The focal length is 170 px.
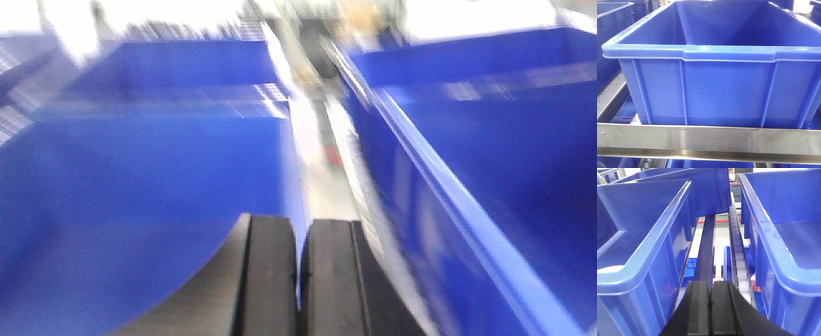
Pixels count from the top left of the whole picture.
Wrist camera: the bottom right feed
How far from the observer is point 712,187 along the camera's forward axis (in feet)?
1.930

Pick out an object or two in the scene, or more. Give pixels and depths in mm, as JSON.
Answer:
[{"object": "dark rail", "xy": [705, 248], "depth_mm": 477}]

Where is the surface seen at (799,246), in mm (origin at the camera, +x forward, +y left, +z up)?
(471, -245, -2)

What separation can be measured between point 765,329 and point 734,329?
0.012 meters

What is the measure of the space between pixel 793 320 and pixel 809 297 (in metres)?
0.037

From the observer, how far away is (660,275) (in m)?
0.256

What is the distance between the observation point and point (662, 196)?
558 mm

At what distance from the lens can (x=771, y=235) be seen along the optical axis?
19.9cm

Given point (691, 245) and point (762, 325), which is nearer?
point (762, 325)

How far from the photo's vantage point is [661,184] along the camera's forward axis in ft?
1.770

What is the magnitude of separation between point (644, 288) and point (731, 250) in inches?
12.39

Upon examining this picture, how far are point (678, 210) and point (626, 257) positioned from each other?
0.255 m

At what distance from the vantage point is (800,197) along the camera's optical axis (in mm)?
550

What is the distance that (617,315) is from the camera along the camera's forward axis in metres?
0.197

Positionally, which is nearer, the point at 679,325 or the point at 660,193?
the point at 679,325

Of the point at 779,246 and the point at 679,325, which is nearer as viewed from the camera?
the point at 679,325

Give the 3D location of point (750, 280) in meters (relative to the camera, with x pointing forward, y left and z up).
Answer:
(0.378, -0.091, -0.076)

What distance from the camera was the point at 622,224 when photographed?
0.629 metres
